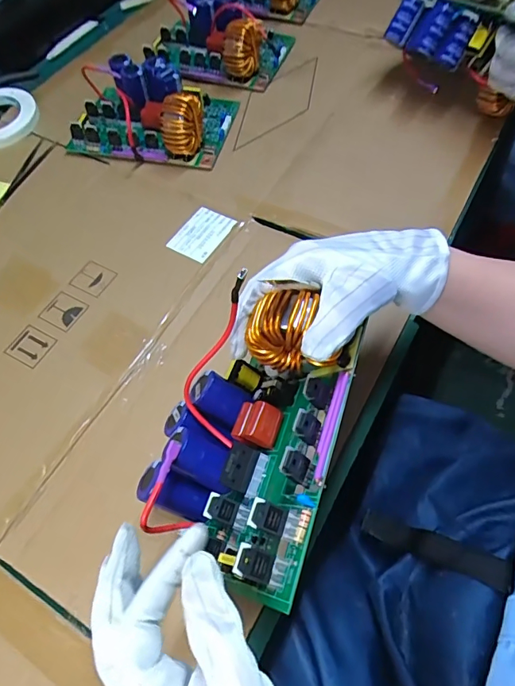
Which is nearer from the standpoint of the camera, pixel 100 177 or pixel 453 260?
pixel 453 260

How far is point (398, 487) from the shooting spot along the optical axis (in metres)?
0.49

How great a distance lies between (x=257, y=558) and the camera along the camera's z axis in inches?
9.34

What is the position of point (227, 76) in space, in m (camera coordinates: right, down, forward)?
(-0.041, -0.364, 0.614)

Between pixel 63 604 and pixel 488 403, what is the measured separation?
1042 millimetres

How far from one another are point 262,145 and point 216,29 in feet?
0.73

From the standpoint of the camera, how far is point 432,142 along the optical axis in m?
0.56

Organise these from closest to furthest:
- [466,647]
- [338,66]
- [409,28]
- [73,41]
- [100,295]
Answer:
[466,647] < [100,295] < [409,28] < [338,66] < [73,41]

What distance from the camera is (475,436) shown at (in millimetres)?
496

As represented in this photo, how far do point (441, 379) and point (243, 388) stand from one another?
0.87 meters

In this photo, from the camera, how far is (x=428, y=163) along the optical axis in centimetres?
56.7

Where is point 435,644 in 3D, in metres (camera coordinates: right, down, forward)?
(0.138, 0.233, 0.347)

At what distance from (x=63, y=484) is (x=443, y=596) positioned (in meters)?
0.33

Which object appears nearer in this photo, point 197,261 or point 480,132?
point 197,261

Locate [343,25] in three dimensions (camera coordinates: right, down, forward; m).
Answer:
(0.129, -0.475, 0.673)

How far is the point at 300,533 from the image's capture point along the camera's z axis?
0.794ft

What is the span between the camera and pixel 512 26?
0.44 metres

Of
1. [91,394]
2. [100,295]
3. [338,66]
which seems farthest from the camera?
[338,66]

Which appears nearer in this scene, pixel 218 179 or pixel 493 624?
pixel 493 624

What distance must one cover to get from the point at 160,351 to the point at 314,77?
434 mm

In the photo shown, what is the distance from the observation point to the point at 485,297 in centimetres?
34.5

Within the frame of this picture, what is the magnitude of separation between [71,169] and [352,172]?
353 millimetres

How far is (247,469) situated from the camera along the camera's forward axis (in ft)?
0.98
